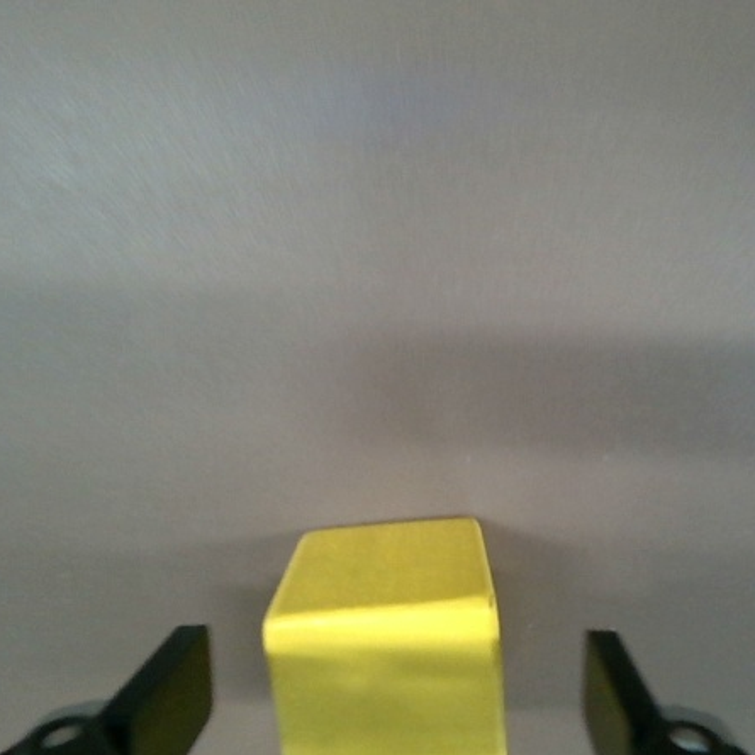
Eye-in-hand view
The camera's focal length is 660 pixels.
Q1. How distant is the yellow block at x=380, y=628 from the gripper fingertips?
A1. The yellow block at x=380, y=628 is 33 mm away.

